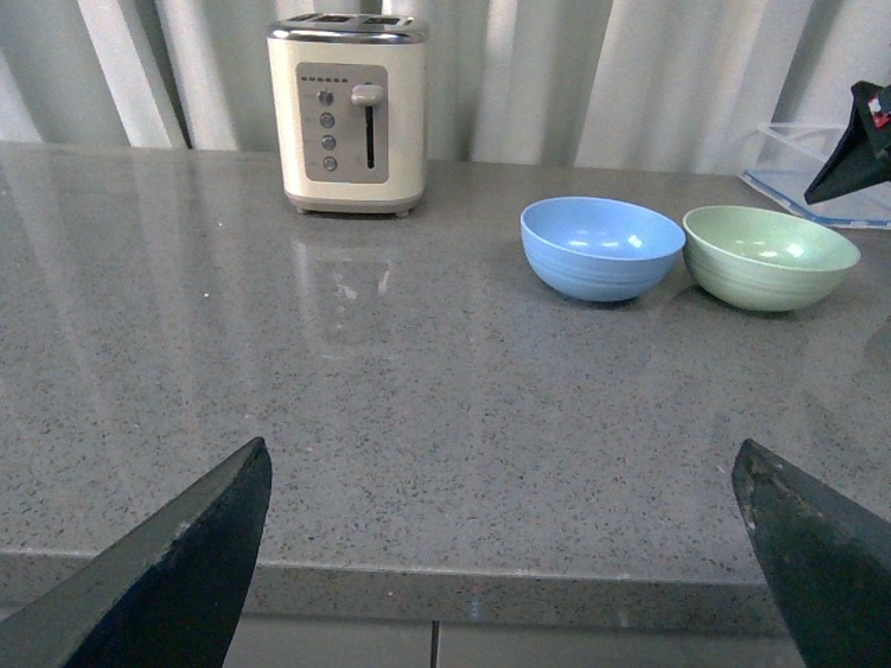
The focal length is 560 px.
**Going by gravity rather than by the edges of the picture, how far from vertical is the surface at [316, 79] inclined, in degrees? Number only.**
2

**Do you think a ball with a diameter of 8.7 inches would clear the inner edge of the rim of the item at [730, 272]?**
No

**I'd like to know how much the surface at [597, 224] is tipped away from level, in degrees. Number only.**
69

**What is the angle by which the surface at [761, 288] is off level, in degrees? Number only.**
70

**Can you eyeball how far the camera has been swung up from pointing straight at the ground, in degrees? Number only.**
58

